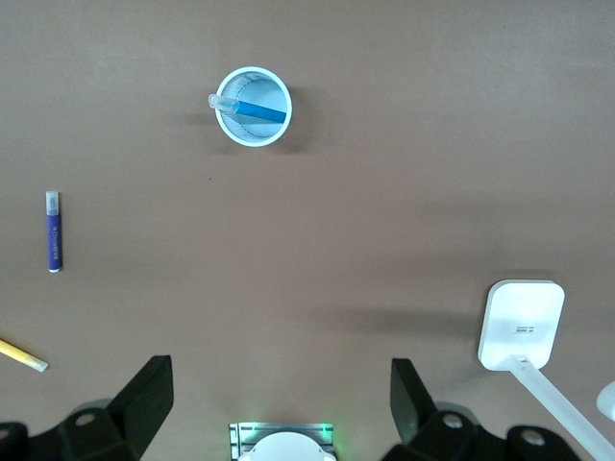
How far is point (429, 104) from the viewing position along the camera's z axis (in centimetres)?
52.6

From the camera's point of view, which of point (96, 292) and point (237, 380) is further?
point (237, 380)

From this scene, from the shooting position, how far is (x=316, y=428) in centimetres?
69.9

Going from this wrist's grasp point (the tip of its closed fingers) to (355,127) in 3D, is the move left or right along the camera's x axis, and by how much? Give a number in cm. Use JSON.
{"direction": "right", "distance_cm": 7.6}

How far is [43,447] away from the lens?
3.98 inches

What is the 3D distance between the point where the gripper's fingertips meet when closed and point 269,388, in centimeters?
55.7

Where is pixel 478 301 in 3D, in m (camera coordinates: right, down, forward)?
(0.281, 0.116, 0.619)

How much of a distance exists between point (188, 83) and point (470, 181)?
43.4cm

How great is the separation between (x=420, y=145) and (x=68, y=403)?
0.764 m

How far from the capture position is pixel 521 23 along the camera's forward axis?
49.6 centimetres

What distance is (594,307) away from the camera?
0.624m

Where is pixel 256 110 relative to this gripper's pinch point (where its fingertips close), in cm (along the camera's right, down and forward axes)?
(-5.7, -21.2, 30.4)

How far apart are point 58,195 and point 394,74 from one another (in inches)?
20.84

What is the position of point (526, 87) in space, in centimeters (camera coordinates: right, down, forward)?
(30.5, -20.3, 52.0)

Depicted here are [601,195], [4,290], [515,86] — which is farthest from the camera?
[4,290]

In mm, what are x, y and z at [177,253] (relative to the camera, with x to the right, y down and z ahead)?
(-211, 34, 592)

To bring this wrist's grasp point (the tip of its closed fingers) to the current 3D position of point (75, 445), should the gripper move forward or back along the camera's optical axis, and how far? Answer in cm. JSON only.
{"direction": "back", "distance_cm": 6.8}

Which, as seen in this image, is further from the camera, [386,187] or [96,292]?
[96,292]

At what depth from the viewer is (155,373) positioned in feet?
0.437

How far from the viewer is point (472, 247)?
0.591 metres

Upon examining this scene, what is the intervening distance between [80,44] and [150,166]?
18.2 cm

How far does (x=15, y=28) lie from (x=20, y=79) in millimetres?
63

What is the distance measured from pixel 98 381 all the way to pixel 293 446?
371 mm

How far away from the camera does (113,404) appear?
0.376ft

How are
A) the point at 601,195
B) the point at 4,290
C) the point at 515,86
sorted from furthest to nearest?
the point at 4,290 > the point at 601,195 > the point at 515,86

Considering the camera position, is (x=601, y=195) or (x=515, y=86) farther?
(x=601, y=195)

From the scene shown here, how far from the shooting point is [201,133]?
1.762ft
